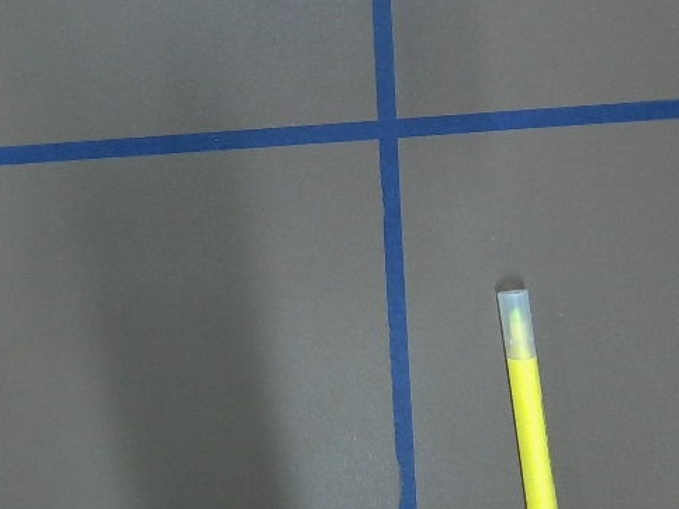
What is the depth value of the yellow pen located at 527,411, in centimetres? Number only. 35.3
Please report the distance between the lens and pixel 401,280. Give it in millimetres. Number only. 356
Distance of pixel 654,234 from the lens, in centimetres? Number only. 35.7
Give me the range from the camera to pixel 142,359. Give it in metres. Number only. 0.357
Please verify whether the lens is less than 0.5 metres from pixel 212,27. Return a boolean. true
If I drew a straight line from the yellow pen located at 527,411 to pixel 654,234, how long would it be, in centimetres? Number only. 11.6
